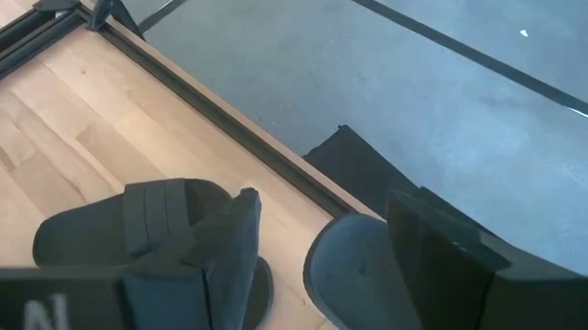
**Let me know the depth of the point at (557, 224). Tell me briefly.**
It's roughly 1.22 metres from the lens.

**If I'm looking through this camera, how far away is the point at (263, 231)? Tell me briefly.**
The depth is 0.40 metres.

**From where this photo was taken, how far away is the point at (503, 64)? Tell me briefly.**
It's 1.54 metres away.

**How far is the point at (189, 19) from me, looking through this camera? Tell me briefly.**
Depth: 1.77 metres.

